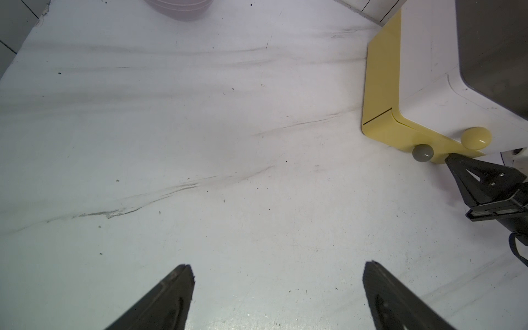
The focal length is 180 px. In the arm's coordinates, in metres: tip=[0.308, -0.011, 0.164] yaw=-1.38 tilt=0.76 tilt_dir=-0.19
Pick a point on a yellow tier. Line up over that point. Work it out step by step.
Yellow tier: pixel (381, 86)
Going straight down, the gripper lands at: (233, 235)
Offset right in the image ~ 0.224 m
Offset up in the image ~ 0.213 m
Image right, in the arm's axes = (cos(yaw), sin(yaw)) = (cos(-1.38), sin(-1.38)) = (0.190, -0.982)
Image up, in the arm's axes = (-sin(yaw), cos(yaw)) = (0.982, 0.190)
Move = offset right * image right + offset up * image up = 0.224 * (0.190, -0.982) + 0.213 * (0.982, 0.190) = (0.252, -0.179) m
Target = tip + move = (0.308, -0.011) + (0.252, -0.179) = (0.560, -0.190) m
Distance to move = sqrt(0.252**2 + (-0.179)**2) = 0.309 m
Lined up already (within 0.02 m)? 0.309 >= 0.02, so no
